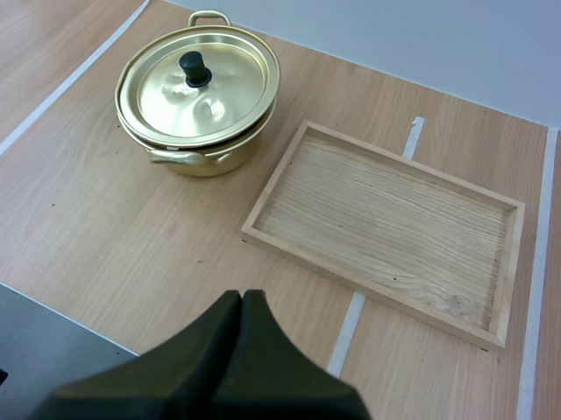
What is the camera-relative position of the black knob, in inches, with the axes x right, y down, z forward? (-3.4, -5.4, 13.1)
